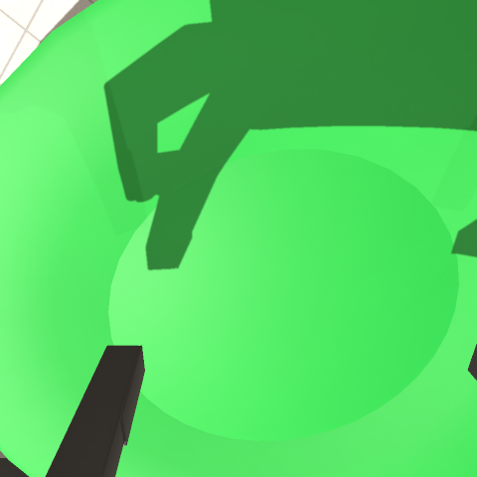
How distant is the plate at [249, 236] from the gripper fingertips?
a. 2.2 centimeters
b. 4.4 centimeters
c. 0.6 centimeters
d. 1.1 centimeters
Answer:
b
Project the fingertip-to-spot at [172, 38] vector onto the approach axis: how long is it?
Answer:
1.8 centimeters
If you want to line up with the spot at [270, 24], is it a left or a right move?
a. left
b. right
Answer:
a
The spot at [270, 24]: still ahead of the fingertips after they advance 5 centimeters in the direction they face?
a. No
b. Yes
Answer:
a
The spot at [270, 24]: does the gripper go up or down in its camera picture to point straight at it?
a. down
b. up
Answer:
b
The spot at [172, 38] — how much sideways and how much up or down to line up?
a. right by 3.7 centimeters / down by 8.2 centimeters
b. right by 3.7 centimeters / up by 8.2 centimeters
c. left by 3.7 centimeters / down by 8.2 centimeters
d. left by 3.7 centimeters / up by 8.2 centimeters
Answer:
d
